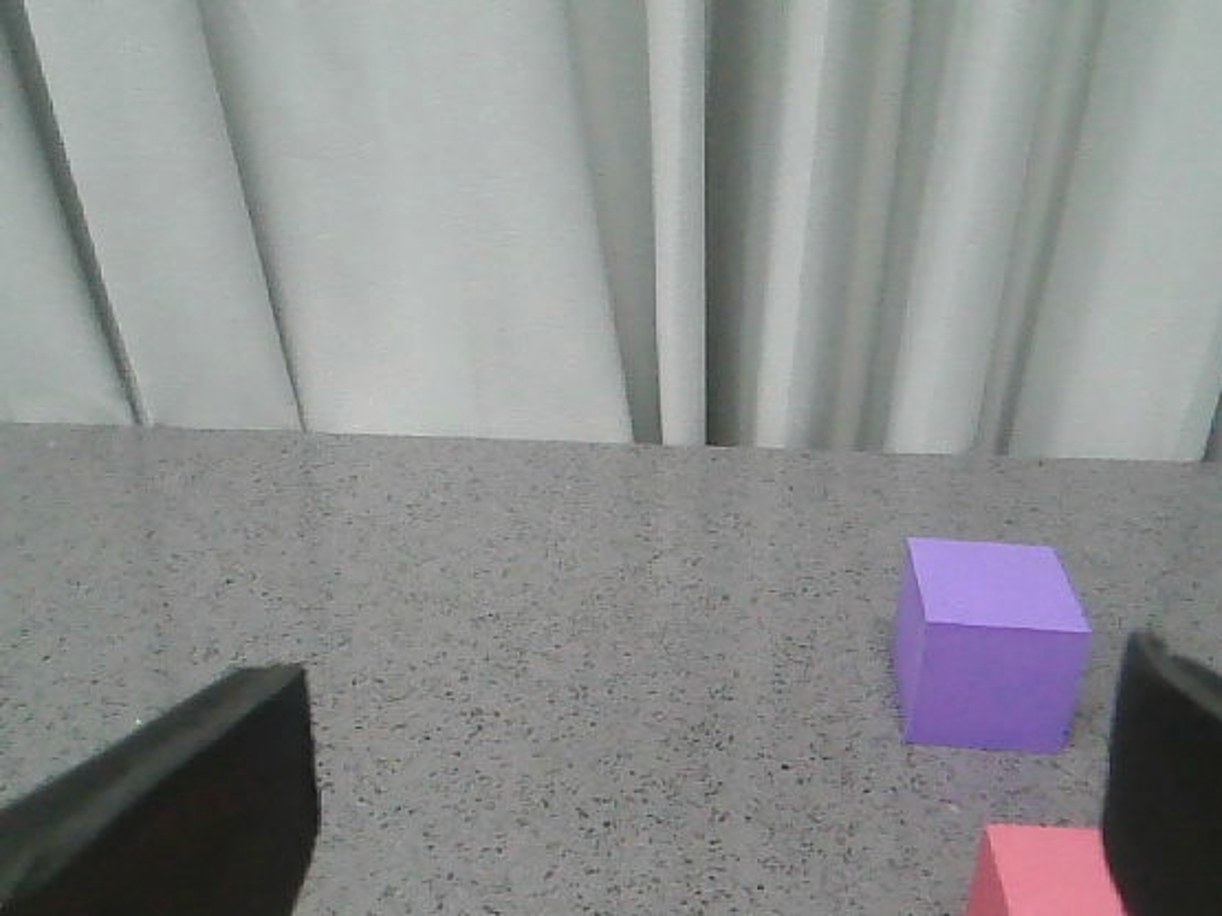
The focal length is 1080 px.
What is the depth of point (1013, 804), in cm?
40.0
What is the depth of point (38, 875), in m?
0.06
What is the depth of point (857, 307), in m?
0.65
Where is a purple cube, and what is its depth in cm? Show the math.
Position in the image: (991, 626)
Edges: (984, 748), (998, 544)
Apparent size = sqrt((998 - 984)^2 + (748 - 544)^2) = 204 px
Physical size ≈ 8.2 cm
Distance = focal length * physical size / apparent size = 1080 * 8.2 / 204 = 43.4 cm
